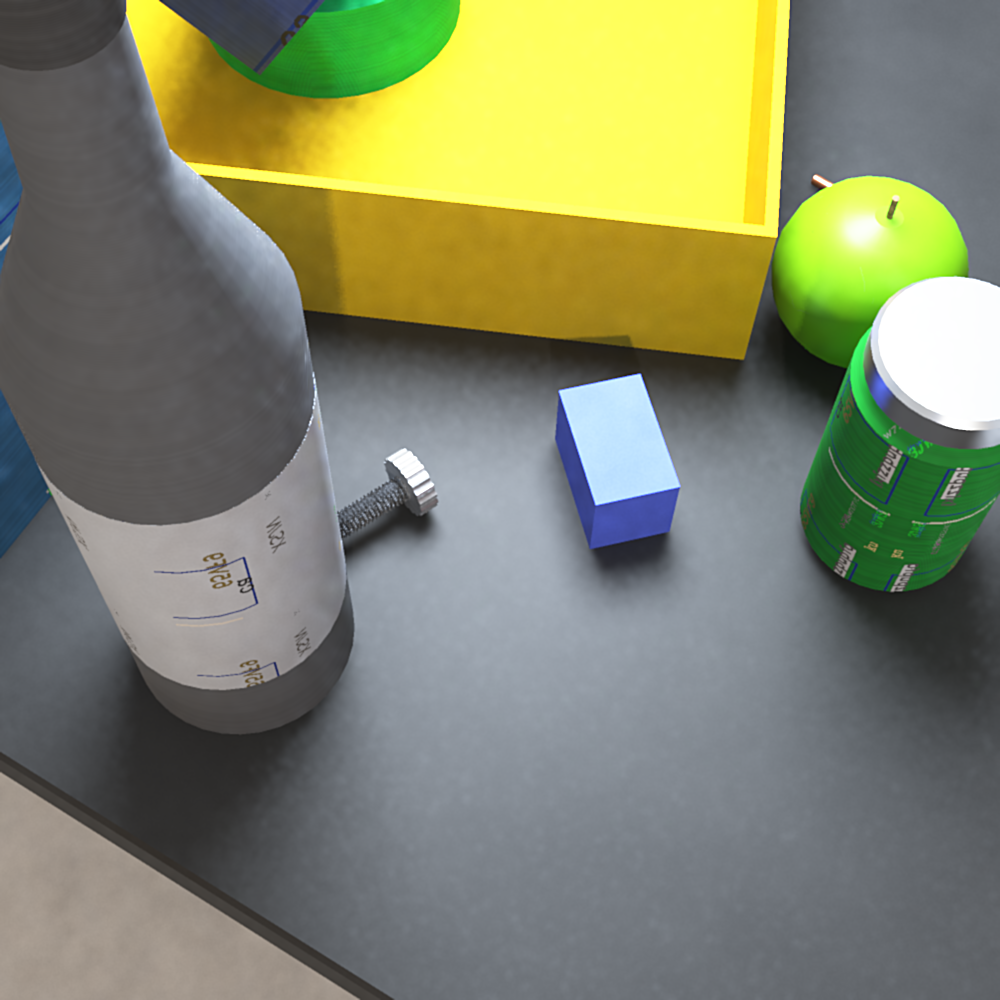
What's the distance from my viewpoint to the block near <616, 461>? Approximately 53.5 centimeters
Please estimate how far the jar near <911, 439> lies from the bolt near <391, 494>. Approximately 18.3 centimeters
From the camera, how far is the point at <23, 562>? Approximately 55.0 centimeters
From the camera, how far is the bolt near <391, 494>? Approximately 54.8 centimeters
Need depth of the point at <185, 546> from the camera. Approximately 39.9 centimeters
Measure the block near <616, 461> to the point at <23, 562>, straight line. Approximately 21.4 centimeters
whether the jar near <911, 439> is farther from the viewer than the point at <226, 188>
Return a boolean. False
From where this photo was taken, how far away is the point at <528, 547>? Approximately 55.5 centimeters
